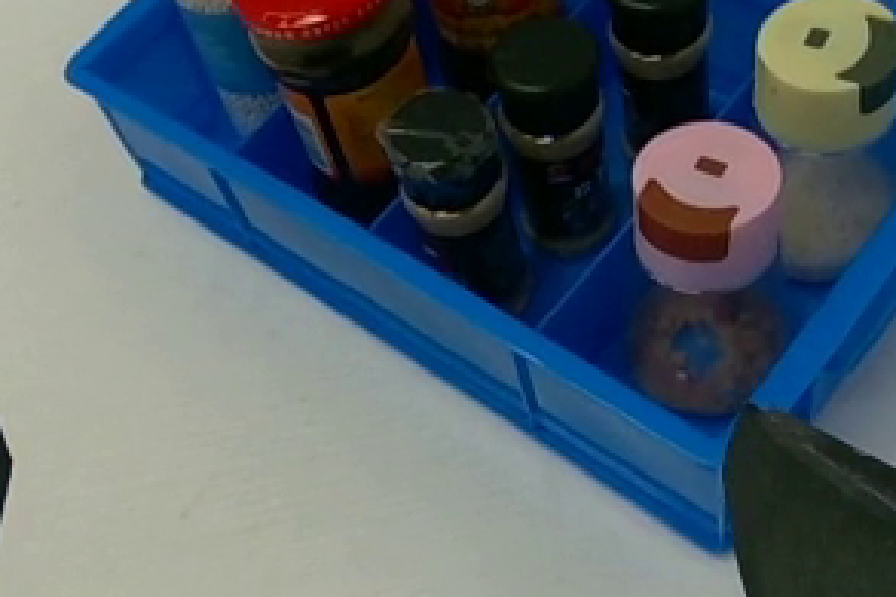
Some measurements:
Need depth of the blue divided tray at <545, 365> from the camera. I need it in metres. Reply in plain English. From the viewpoint of this photo, the blue divided tray at <545, 365> is 0.391 metres away.
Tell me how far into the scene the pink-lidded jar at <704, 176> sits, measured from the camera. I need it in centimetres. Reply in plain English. From the viewpoint of this photo, the pink-lidded jar at <704, 176> is 38.2 centimetres away.
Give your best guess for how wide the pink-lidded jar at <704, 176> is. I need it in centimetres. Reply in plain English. The span of the pink-lidded jar at <704, 176> from edge to edge is 4.1 centimetres.
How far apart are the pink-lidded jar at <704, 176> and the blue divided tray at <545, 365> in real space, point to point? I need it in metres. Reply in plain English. The direct distance between the pink-lidded jar at <704, 176> and the blue divided tray at <545, 365> works out to 0.079 metres.
